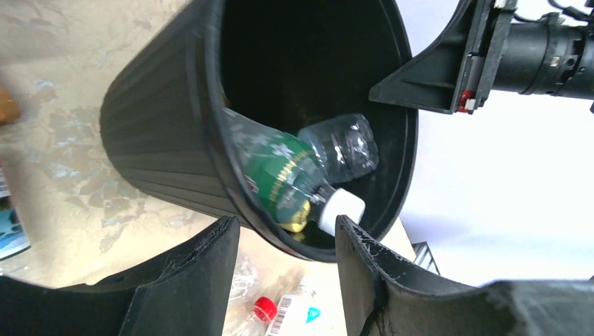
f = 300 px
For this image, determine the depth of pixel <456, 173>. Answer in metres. It's about 0.676 metres away.
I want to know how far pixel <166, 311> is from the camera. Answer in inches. Roughly 2.7 inches from the viewpoint.
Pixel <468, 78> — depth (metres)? 0.249 metres or so.
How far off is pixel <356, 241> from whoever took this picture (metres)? Roughly 0.104 metres.
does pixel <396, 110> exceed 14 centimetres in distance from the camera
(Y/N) Y
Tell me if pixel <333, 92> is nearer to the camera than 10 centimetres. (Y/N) N
